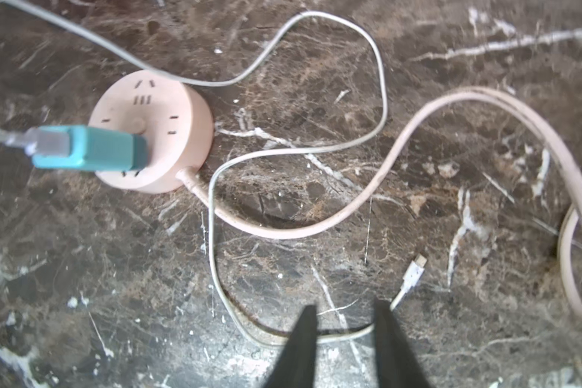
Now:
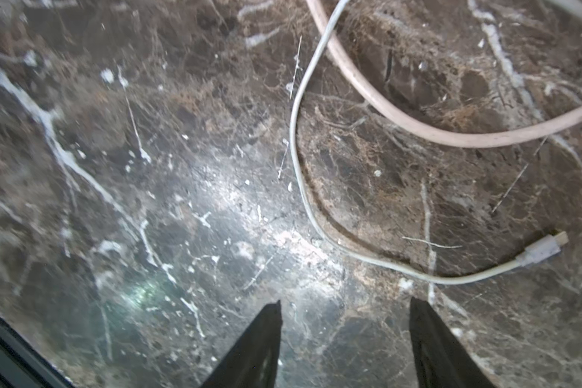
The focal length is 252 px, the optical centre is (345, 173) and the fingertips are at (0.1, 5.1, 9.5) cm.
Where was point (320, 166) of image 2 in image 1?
[239, 292]
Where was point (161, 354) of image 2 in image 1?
out of view
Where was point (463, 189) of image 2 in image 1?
[340, 257]
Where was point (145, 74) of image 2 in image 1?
[101, 287]
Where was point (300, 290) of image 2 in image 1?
out of view
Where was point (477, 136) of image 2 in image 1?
[331, 218]
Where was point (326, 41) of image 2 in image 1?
[212, 210]
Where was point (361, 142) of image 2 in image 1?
[262, 259]
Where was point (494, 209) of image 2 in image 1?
[365, 260]
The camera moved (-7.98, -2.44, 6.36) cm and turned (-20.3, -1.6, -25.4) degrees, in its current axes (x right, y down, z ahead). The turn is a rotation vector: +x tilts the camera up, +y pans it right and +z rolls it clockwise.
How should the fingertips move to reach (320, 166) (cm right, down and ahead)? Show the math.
Same point in image 1: (239, 292)
Lens distortion: small
Without the rotation = (239, 292) rotated by (20.3, 1.6, 25.4) degrees = (234, 147)
Parallax in x = 234 - 320 = -86 px
Pixels from centre = 234 - 345 = -111 px
Depth = (focal length × move right - pixels from centre × move ahead) / parallax = (252 × (-7.98) - (-111) × 6.36) / (-86) = (-2010.96 - (-705.96)) / (-86) = -1305 / (-86) = 15.2 cm
Right of the camera = (x - centre x) × depth / focal length = (320 - 345) × 15.2 / 252 = -1.5 cm
Down from the camera = (y - centre y) × depth / focal length = (166 - 173) × 15.2 / 252 = -0.4 cm
Offset = (right, down, depth) - fingertips = (-1.5, -0.4, 15.2) - (0.1, 5.1, 9.5) = (-1.6, -5.5, 5.7) cm
Between the fingers? no
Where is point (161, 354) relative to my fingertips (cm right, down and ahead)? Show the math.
Same point in image 1: out of view, so can't triangulate
Depth ≈ 19.1 cm
Right of the camera ≈ -14.0 cm
Down from the camera ≈ 12.9 cm
Offset = (right, down, depth) - fingertips = (-14.0, 12.9, 19.1) - (0.1, 5.1, 9.5) = (-14.1, 7.8, 9.6) cm
Between the fingers? no
